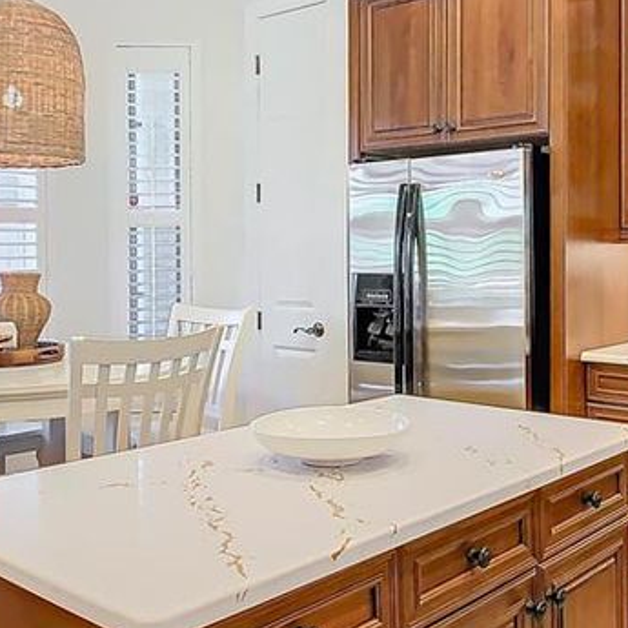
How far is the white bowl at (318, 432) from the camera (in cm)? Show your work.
Edge pixels: (253, 437), (406, 428)
Physical span ~ 28.2 cm
Apparent span = sqrt((406 - 253)**2 + (437 - 428)**2) = 153 px
Focal length ~ 890 px
Distance = focal length * physical span / apparent span = 890 * 28.2 / 153 = 164.0 cm
